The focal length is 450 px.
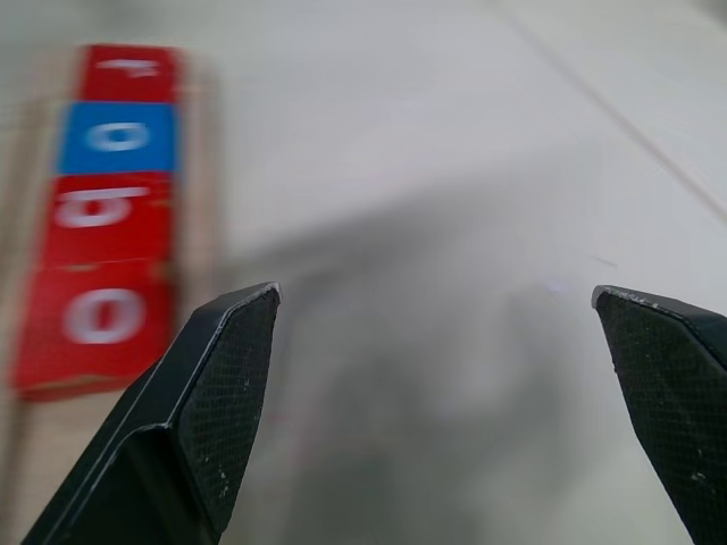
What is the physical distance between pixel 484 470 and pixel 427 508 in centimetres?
1.7

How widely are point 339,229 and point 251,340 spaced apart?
2.60 inches

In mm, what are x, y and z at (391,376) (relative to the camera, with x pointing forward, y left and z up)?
(120, -9, -28)

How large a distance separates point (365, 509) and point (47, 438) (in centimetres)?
7.1

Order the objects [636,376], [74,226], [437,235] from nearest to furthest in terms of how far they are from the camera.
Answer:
[636,376] → [74,226] → [437,235]

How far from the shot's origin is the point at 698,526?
68 millimetres

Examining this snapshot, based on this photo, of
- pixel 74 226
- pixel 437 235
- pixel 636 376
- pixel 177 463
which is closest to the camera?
pixel 177 463

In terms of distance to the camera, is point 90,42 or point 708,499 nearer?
point 708,499

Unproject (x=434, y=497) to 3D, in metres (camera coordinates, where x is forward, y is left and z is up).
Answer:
(0.105, -0.018, -0.054)

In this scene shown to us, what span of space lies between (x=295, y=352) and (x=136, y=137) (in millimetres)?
84

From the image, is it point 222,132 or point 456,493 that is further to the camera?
point 222,132

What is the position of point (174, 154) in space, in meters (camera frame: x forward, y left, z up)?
(0.138, 0.057, 0.036)

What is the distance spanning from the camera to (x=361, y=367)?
120 mm

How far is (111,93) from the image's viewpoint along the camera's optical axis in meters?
0.15

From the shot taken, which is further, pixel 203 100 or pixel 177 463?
pixel 203 100

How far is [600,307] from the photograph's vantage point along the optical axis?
100 millimetres

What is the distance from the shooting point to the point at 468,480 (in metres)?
0.11

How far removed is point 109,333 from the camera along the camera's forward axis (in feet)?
0.34

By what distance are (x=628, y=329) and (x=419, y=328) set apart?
0.06 metres

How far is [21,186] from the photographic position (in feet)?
0.43

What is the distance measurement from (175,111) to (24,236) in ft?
0.20

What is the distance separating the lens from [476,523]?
0.340ft

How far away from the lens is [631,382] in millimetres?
88
